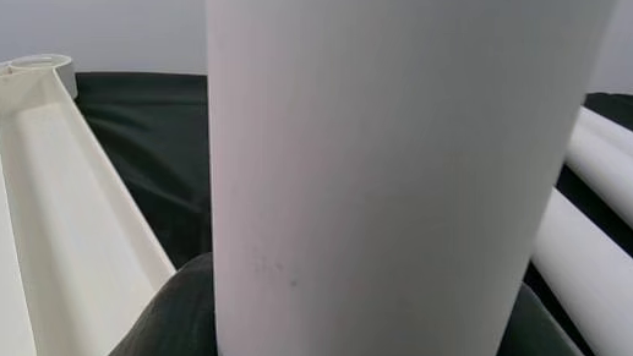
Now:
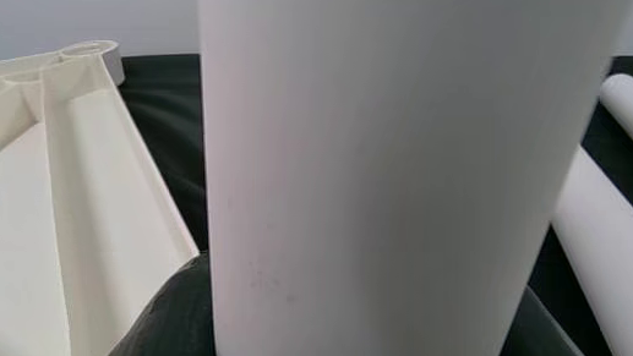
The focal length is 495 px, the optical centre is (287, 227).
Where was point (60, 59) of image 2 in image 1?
[9, 70]
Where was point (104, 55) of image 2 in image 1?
[58, 69]
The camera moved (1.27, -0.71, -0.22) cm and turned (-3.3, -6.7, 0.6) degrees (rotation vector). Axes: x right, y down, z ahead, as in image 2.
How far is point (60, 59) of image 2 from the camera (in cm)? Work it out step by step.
Same point in image 1: (9, 70)
Lens distortion: small
Without the rotation = (9, 70) rotated by (3.3, 6.7, -0.6) degrees = (75, 50)
Parallax in x = 75 - 60 = 15 px
Pixels from centre = 75 - 287 = -212 px
Depth = (focal length · move right - pixels from centre · move ahead) / parallax = (495 · 1.27 - (-212) · (-0.22)) / 15 = (628.65 - 46.64) / 15 = 582.01 / 15 = 38.8 cm
